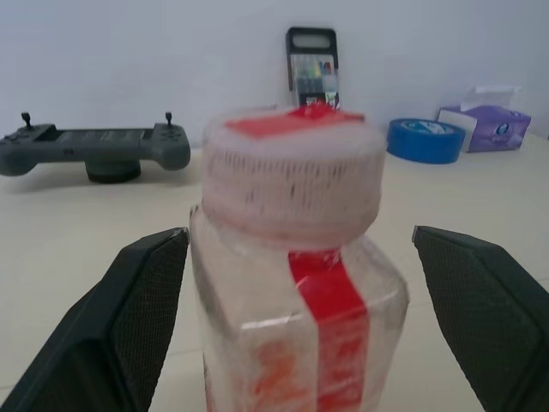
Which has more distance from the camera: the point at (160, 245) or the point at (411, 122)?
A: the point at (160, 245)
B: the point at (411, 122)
B
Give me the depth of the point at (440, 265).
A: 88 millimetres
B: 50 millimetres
A
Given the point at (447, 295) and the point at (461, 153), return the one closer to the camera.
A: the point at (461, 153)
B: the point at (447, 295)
B
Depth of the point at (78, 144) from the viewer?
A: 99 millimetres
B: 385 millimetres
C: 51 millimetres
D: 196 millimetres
B
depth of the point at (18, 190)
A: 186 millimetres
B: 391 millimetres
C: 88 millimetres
B
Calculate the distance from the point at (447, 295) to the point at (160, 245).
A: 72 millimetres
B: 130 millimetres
A
